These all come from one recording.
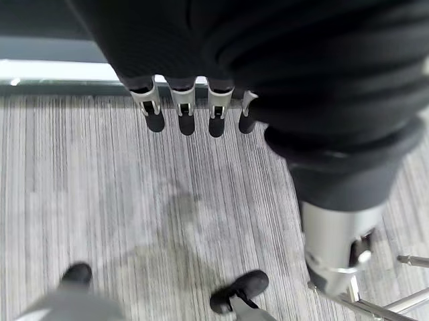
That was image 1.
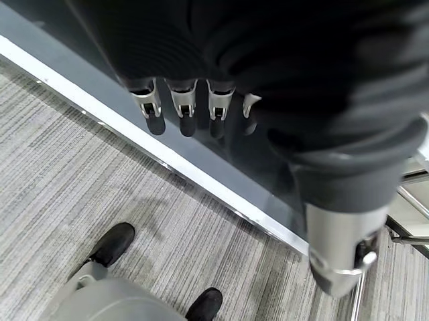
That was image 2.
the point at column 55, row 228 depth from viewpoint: 20.3 inches
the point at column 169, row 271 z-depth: 23.0 inches
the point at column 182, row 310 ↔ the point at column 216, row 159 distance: 16.7 inches
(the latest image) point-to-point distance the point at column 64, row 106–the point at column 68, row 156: 5.8 inches
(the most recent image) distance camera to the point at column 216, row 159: 22.4 inches
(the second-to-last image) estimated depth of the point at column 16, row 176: 21.3 inches
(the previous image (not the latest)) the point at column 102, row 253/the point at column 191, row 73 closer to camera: the point at column 191, row 73
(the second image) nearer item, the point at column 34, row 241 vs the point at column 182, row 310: the point at column 34, row 241
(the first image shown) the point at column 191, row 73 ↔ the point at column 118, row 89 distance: 22.4 inches
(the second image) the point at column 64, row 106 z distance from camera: 23.4 inches
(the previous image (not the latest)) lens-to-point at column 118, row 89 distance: 22.2 inches
